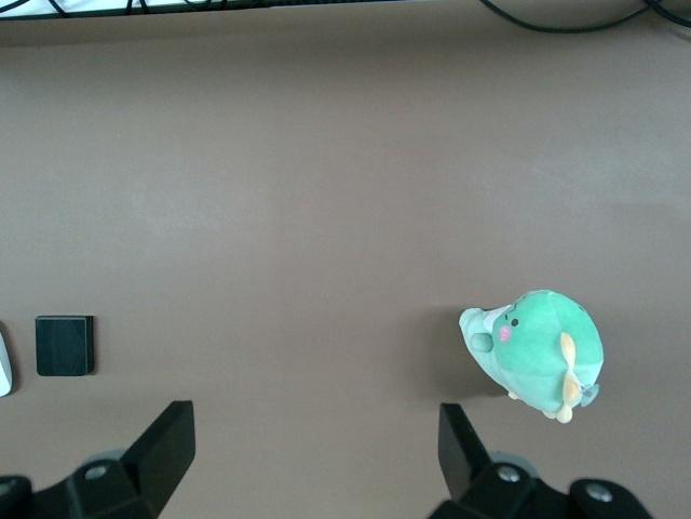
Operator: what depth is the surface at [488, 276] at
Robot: roughly 58.0 cm
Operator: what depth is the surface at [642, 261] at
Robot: roughly 57.4 cm
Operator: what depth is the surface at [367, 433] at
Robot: roughly 59.0 cm
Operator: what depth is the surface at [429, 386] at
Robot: roughly 58.6 cm
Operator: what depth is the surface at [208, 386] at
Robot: roughly 59.3 cm
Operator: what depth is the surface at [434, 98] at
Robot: roughly 57.4 cm
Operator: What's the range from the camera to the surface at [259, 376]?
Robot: roughly 59.1 cm
